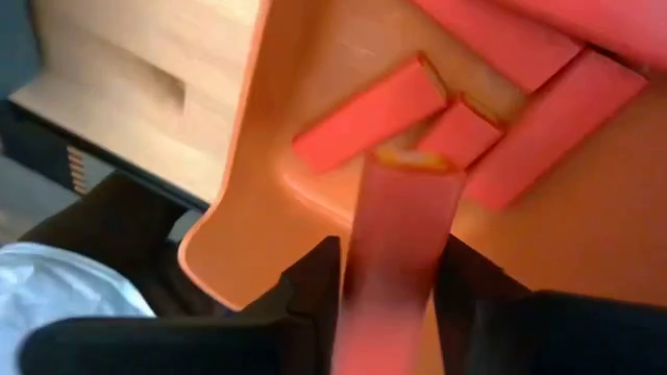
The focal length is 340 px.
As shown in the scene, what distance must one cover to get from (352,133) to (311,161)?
30mm

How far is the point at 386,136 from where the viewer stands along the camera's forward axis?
15.6 cm

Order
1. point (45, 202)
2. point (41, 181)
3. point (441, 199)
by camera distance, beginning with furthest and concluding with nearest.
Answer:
point (45, 202) → point (41, 181) → point (441, 199)

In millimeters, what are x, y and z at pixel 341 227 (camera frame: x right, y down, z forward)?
(4, 24, 210)

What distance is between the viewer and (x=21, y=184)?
208.2cm

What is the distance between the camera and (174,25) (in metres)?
0.17

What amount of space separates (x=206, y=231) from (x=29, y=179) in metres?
2.54

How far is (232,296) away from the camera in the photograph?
0.17 m

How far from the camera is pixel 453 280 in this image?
0.265ft

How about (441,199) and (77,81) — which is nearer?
(441,199)

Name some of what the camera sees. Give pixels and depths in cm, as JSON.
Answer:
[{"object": "red block", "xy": [401, 229], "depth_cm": 8.4}]

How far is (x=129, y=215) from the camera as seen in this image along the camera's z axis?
66.0cm

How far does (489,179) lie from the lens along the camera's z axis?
14.9cm

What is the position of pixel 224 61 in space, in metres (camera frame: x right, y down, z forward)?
(-0.056, -0.065, 0.171)

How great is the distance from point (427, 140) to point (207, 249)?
0.12 m

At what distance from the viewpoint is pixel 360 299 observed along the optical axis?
92mm

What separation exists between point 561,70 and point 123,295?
0.67 meters

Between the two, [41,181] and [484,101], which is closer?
[484,101]
